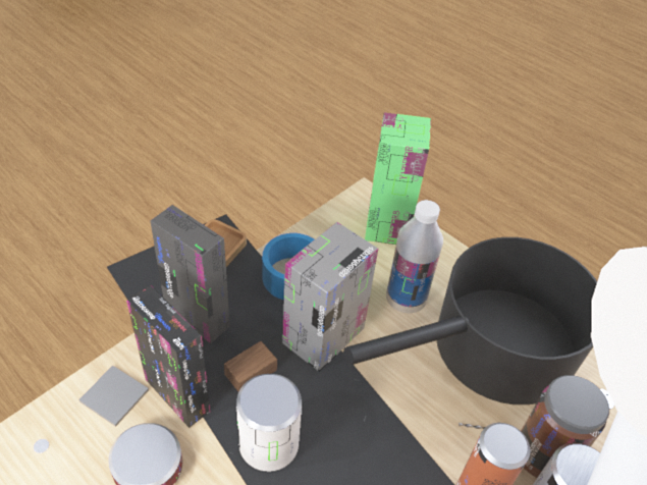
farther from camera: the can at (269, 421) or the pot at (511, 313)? the pot
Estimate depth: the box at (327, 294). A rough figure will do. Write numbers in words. eight hundred twenty-three millimetres
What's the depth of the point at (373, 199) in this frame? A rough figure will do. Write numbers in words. one thousand forty-nine millimetres
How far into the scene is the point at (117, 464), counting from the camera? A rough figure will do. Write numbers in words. eight hundred four millimetres
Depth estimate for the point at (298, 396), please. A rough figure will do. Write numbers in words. seven hundred ninety-five millimetres
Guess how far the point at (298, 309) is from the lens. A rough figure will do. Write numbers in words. eight hundred ninety millimetres
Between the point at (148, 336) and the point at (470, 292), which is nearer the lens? the point at (148, 336)
